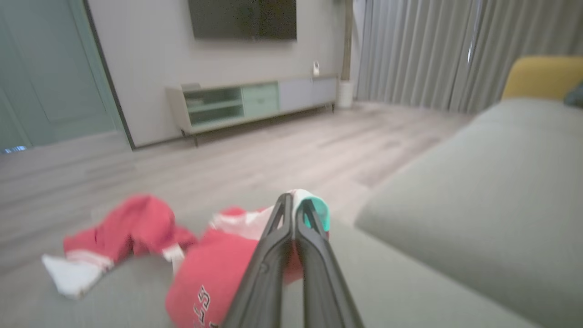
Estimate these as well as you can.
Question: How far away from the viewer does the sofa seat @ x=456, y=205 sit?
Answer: around 49.0cm

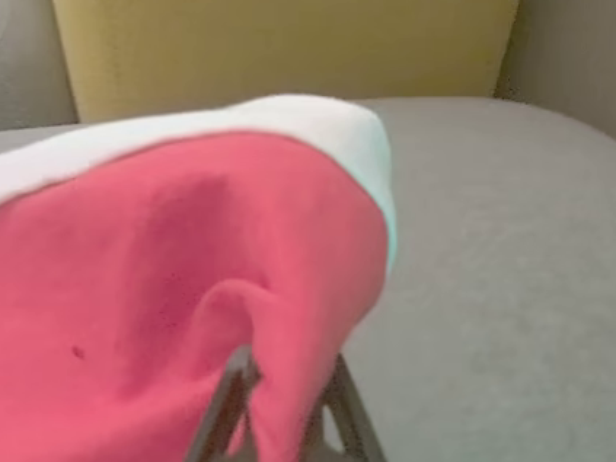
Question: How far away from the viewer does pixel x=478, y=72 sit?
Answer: around 53.1cm

